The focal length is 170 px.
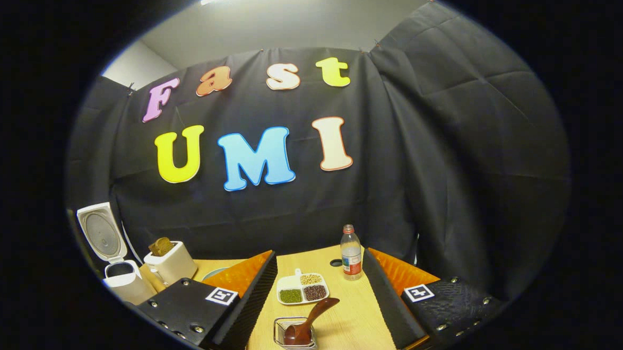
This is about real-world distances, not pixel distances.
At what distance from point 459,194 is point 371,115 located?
0.646 metres

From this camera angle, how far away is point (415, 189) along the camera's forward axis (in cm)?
65.8

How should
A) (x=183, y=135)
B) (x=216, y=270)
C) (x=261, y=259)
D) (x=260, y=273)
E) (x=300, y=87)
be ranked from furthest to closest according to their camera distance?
1. (x=300, y=87)
2. (x=183, y=135)
3. (x=216, y=270)
4. (x=261, y=259)
5. (x=260, y=273)

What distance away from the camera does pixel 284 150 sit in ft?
2.661

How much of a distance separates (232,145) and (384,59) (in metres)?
1.192

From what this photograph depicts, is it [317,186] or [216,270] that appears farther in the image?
[317,186]

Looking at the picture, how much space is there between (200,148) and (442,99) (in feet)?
3.962

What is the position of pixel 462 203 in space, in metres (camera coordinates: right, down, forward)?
(0.606, 0.123, 0.481)

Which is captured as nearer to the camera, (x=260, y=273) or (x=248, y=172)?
(x=260, y=273)

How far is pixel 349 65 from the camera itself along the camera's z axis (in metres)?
0.946

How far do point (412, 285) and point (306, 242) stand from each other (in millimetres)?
792

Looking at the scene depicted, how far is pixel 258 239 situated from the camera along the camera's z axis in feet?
2.537

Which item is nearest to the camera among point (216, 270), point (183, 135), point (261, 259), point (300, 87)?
point (261, 259)

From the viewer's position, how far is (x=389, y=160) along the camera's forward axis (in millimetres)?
775

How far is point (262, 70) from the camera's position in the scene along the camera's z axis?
0.822 metres

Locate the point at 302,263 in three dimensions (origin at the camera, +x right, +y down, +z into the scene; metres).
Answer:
(-0.036, 0.376, 0.563)

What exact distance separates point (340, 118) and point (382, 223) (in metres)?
0.642

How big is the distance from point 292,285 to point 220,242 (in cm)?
52.9

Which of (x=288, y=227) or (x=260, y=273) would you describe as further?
(x=288, y=227)

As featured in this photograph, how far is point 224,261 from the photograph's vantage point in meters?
0.620

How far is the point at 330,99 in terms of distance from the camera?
876 mm

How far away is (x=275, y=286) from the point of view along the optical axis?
438 mm

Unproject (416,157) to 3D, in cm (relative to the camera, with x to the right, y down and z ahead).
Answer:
(47.6, -9.6, 67.1)
